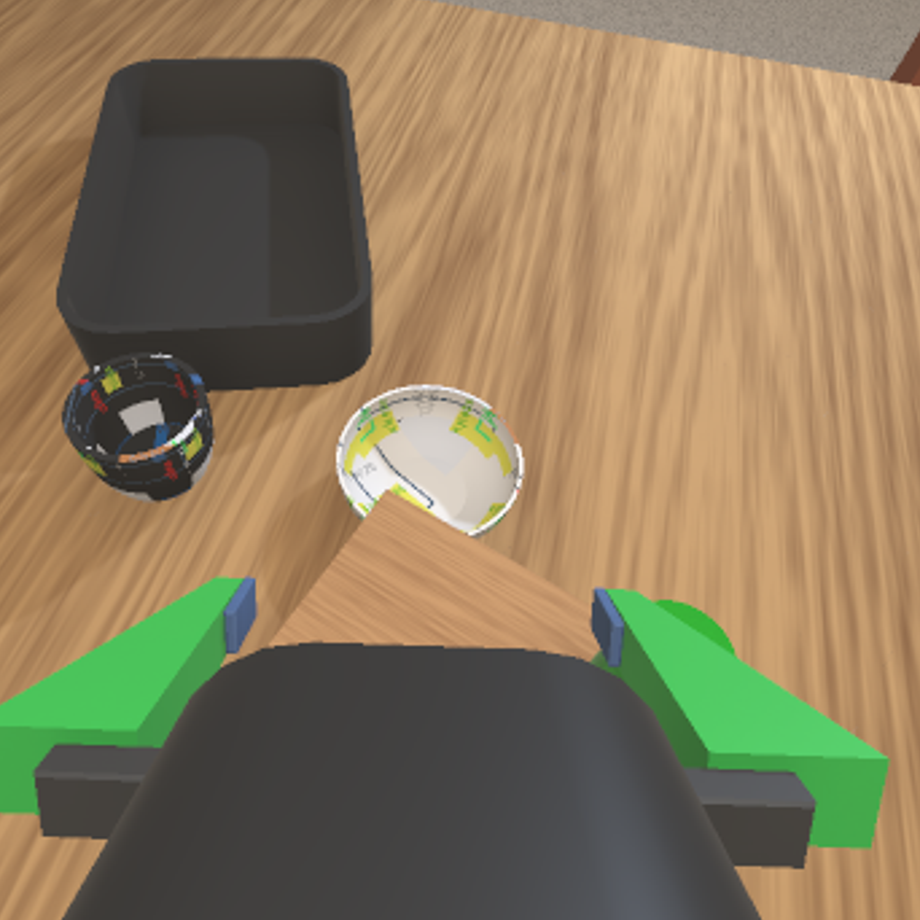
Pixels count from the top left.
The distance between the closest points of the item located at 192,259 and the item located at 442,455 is 43 mm.
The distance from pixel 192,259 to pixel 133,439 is 142 mm.
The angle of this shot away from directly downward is 34°.
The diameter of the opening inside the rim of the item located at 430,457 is 86 mm.
